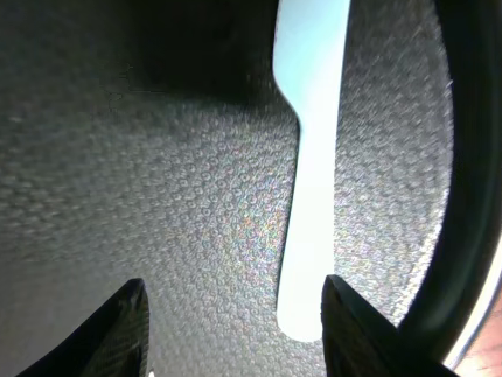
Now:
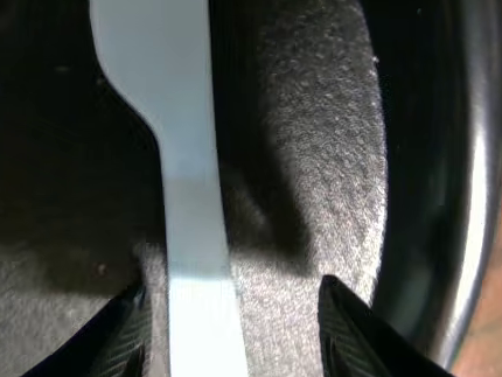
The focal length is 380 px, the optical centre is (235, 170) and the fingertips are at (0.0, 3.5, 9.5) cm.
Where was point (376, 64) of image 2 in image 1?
[452, 85]
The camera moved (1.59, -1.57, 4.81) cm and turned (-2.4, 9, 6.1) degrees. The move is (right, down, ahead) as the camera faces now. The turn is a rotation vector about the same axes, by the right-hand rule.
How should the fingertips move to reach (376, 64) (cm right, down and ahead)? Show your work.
In image 1: (452, 85)
Lens distortion: small
Corrected for the turn = (452, 85) rotated by (2.4, -9, -6.1) degrees = (371, 56)
Disparity in y = 56 - 64 = -8 px, too small to triangulate
Depth: about 8.4 cm
Right of the camera = (x - centre x) * depth / focal length = (376 - 235) * 8.4 / 380 = 3.1 cm
Down from the camera = (y - centre y) * depth / focal length = (64 - 170) * 8.4 / 380 = -2.3 cm
Offset = (right, down, depth) - fingertips = (3.1, -2.3, 8.4) - (0.0, 3.5, 9.5) = (3.1, -5.8, -1.1) cm
Between the fingers? no
